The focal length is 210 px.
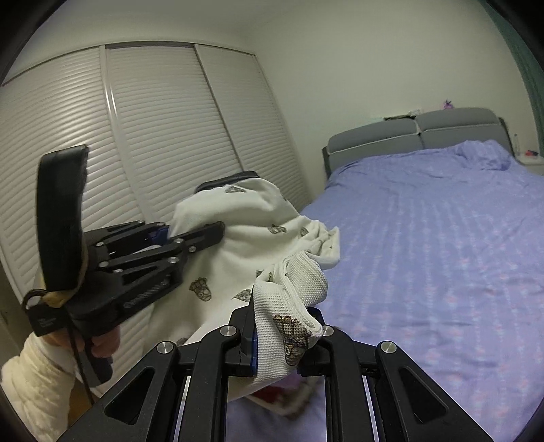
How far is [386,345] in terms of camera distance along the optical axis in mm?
66

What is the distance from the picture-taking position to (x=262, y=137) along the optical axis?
1.90 metres

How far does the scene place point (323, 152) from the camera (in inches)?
75.71

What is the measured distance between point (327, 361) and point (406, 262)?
19.69 inches

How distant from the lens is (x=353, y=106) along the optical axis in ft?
5.51

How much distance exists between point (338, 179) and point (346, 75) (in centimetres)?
115.8

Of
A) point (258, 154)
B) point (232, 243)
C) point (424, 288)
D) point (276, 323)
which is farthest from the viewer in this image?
point (258, 154)

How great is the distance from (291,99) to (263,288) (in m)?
2.43

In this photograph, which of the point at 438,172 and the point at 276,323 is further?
the point at 438,172

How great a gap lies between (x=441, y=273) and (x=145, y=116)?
5.372ft

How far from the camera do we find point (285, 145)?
85.54 inches

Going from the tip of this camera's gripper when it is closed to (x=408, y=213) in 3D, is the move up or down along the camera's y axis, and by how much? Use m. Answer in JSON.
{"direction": "up", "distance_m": 0.115}

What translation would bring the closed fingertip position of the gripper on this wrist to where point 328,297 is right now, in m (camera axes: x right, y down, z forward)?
(0.129, 0.117, 0.354)

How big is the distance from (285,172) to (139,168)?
1.46 meters

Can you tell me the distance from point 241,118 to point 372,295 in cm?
183.5

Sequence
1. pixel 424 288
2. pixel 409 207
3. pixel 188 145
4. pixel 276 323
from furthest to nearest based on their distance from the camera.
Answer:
1. pixel 188 145
2. pixel 409 207
3. pixel 424 288
4. pixel 276 323

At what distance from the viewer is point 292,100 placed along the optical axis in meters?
1.98

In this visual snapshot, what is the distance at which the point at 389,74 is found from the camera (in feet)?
4.27

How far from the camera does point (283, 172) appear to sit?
2.12 metres

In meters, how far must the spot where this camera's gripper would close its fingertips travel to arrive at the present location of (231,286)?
0.06

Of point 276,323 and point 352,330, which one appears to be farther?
point 352,330

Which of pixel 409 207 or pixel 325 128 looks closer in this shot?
pixel 409 207

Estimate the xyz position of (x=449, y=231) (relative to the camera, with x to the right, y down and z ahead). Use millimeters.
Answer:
(524, -10, 465)

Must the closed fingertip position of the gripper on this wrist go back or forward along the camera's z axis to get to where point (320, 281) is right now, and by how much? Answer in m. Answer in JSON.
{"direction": "back", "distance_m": 0.024}

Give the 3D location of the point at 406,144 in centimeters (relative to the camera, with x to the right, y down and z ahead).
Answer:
(107.3, -72.9, 135.0)

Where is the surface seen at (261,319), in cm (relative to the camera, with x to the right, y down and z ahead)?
(-0.6, 3.8, 8.9)

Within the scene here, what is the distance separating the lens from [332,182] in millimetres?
1521
